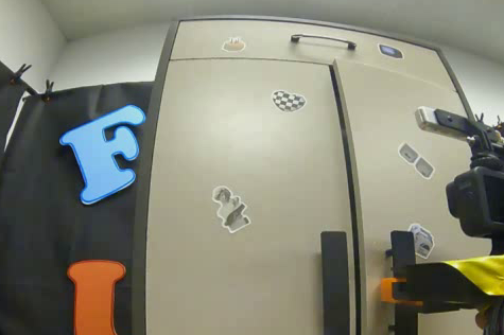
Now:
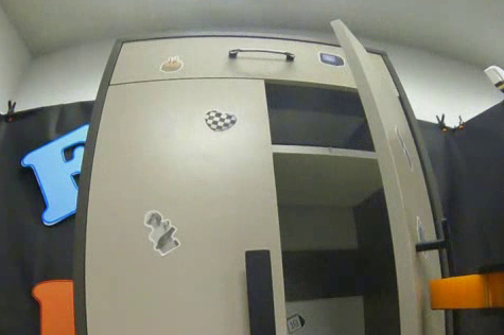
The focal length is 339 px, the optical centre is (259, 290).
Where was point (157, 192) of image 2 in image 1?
[225, 168]
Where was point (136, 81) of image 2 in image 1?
[198, 58]
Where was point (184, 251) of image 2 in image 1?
[253, 230]
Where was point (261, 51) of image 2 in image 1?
[323, 38]
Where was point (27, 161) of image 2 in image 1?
[65, 140]
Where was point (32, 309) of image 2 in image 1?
[67, 290]
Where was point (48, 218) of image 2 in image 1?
[87, 198]
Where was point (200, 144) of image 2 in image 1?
[268, 123]
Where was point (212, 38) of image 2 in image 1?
[272, 22]
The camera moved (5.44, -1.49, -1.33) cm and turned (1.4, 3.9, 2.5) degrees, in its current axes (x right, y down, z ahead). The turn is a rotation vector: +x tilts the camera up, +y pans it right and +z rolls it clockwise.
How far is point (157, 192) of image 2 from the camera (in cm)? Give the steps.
Same point in image 1: (225, 168)
Lens distortion: too large to triangulate
Depth by eye ~ 39.2 cm
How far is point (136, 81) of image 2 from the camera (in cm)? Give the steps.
Same point in image 1: (198, 58)
Lens distortion: too large to triangulate
Depth by eye ~ 40.4 cm
